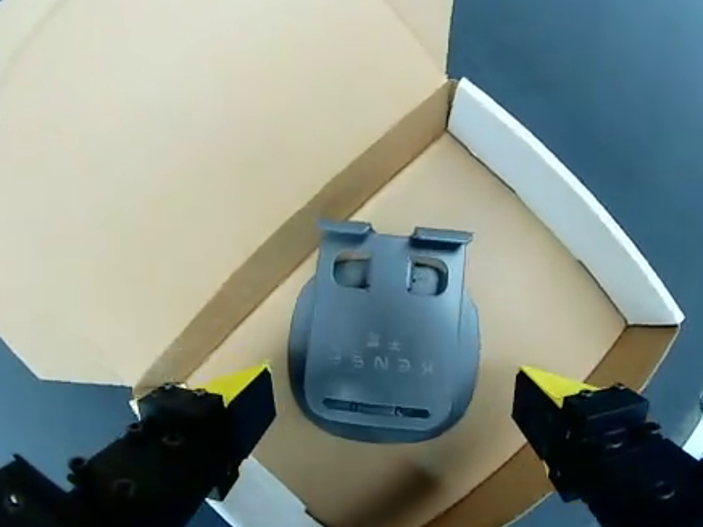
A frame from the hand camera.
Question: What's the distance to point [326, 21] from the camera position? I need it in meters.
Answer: 0.098 meters from the camera.

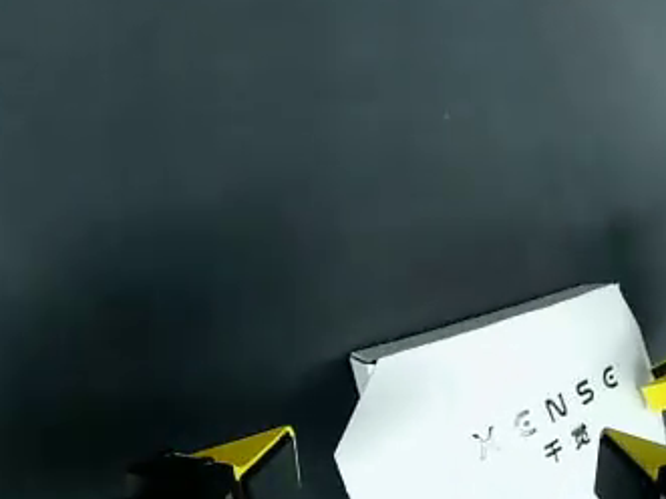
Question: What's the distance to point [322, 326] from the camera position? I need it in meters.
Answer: 0.250 meters from the camera.

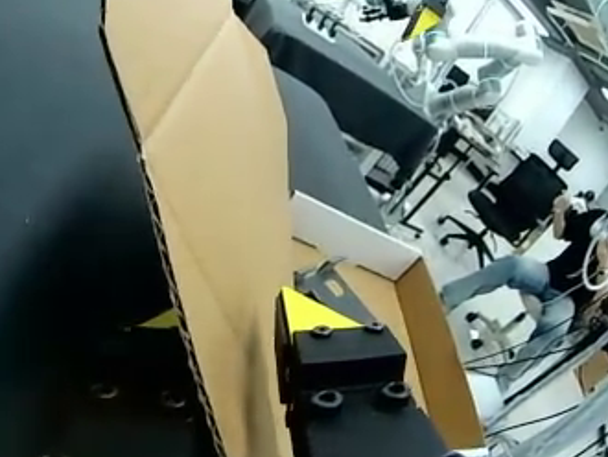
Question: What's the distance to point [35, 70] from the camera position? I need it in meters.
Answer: 0.251 meters from the camera.

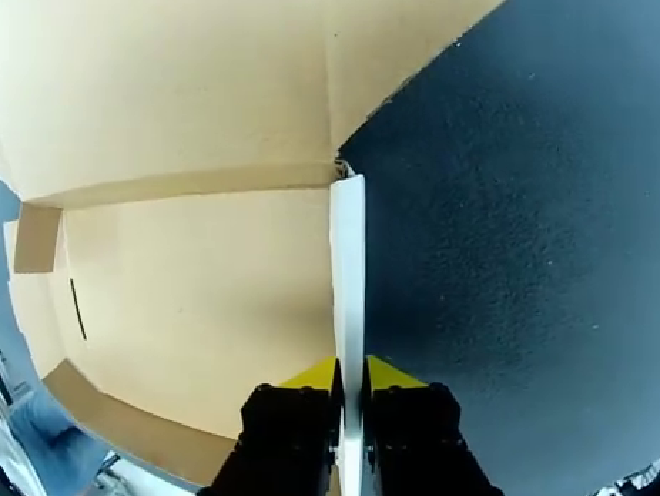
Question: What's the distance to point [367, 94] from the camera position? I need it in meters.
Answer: 0.097 meters from the camera.

